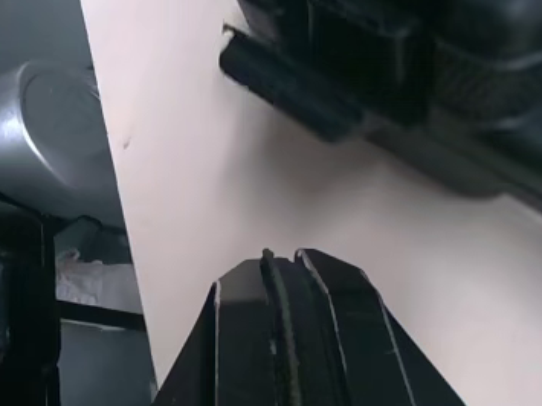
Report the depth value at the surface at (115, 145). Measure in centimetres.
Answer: Approximately 15.0 centimetres.
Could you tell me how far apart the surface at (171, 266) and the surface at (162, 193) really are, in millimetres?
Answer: Approximately 19 millimetres.
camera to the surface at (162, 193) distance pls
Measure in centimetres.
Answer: Approximately 14.0 centimetres.
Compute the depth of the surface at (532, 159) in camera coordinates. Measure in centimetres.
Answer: Approximately 9.8 centimetres.
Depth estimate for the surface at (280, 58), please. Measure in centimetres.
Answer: Approximately 11.5 centimetres.
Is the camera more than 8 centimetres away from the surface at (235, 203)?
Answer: Yes.
